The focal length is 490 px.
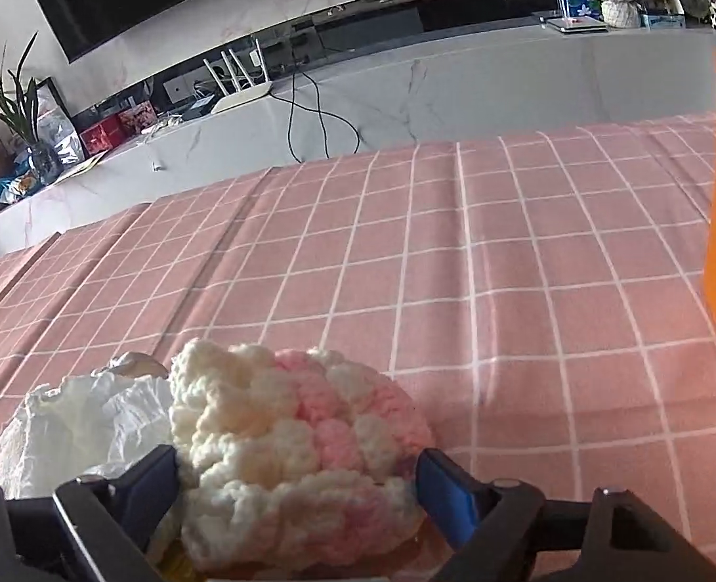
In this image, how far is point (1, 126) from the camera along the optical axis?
5.376ft

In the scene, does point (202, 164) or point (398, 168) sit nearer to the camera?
point (398, 168)

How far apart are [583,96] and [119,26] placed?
1.397m

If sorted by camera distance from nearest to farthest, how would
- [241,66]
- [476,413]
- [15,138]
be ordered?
1. [476,413]
2. [241,66]
3. [15,138]

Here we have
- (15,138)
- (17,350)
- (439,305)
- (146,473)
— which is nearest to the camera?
(146,473)

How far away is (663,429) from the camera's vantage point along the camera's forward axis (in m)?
0.145

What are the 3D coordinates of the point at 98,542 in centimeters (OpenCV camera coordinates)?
(-4.1, 4.0, 6.4)

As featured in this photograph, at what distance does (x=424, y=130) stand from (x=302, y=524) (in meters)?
1.292

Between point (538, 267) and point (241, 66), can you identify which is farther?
point (241, 66)

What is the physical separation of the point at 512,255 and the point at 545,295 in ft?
0.119

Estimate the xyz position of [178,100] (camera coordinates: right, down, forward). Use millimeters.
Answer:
(-602, -674, 1537)

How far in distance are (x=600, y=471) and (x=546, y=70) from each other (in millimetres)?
1241

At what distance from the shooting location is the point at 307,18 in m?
1.342

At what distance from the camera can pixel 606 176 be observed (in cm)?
28.4

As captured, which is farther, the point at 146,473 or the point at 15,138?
the point at 15,138

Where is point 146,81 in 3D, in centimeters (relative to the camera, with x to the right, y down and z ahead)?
(-71.9, -76.1, 151.0)

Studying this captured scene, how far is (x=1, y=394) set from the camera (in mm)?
297

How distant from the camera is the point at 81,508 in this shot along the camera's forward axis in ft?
0.239

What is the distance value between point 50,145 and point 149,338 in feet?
5.898

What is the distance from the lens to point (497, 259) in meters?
0.247

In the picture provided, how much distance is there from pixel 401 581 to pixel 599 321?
0.134 meters

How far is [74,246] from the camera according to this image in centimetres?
50.3

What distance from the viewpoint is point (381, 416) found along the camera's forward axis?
14.0 cm
